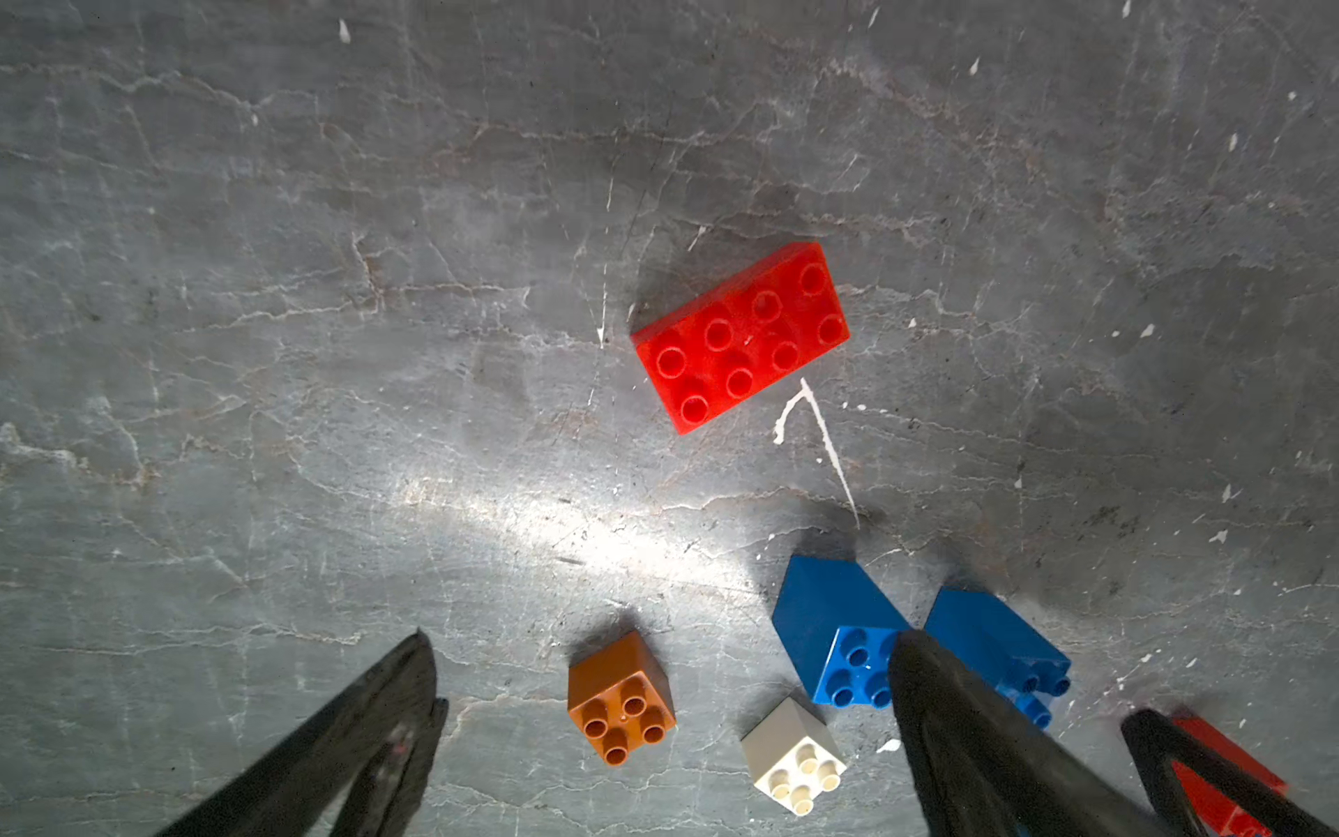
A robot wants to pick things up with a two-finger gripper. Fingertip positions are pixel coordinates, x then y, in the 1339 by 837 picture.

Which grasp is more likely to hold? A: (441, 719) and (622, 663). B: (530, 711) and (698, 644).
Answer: B

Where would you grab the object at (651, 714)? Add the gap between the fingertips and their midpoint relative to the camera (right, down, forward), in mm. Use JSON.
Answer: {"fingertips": [[560, 719], [680, 651]], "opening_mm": 54, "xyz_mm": [-19, 107, 190]}

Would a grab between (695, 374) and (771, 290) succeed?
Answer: No

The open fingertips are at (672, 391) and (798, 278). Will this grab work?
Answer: No

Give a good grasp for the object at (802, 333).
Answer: [[699, 254], [764, 407]]

